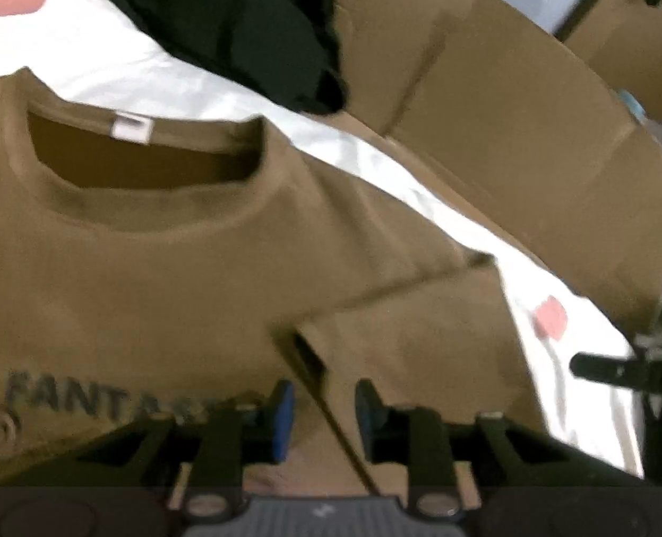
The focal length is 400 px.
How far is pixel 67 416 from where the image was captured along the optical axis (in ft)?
0.384

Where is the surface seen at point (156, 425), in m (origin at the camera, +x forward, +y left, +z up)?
(0.088, 0.045, -0.040)

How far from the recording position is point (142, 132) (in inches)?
8.98

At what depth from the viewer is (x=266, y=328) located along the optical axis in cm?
18.6

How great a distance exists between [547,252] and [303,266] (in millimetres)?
365

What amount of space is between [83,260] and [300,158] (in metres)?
0.158

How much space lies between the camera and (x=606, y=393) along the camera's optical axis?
0.306m

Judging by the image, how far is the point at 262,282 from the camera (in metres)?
0.201

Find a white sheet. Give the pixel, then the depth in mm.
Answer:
(125, 66), 279 mm

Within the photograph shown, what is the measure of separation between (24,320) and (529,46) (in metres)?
0.469

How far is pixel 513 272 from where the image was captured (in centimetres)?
34.4

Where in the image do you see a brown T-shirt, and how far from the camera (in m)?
(125,289), 0.163 m

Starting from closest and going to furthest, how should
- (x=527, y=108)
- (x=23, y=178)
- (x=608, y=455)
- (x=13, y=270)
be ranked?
(x=13, y=270) < (x=23, y=178) < (x=608, y=455) < (x=527, y=108)

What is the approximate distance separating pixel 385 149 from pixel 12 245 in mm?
387

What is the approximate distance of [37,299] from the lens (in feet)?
0.446

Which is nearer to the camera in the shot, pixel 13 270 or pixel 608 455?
pixel 13 270

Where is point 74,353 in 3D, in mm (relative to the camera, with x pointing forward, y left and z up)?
(133, 106, -34)

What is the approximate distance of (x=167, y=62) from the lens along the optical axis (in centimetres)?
31.2

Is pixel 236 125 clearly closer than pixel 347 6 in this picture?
Yes
